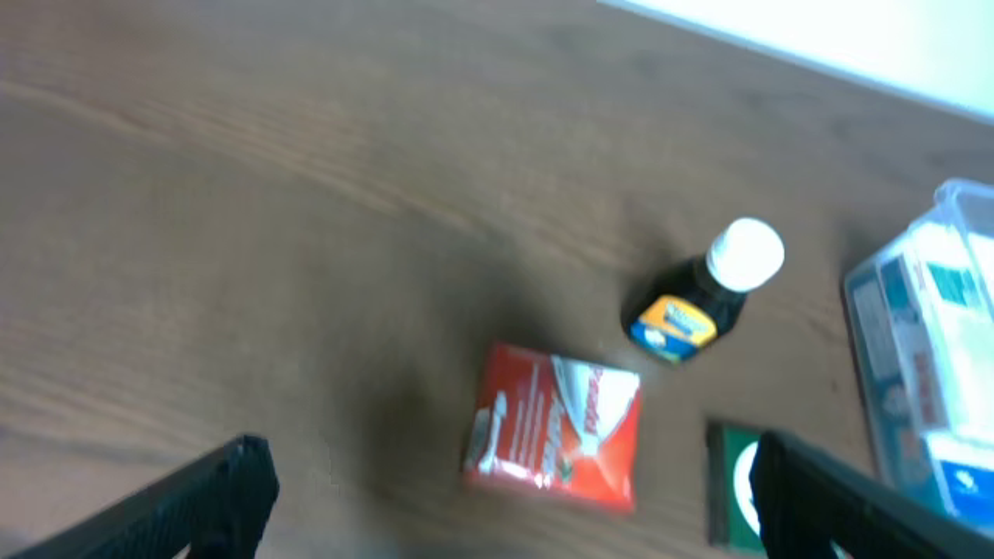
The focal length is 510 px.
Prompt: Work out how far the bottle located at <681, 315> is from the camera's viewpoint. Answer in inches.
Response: 11.0

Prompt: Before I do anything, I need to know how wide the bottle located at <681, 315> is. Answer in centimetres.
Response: 4.2

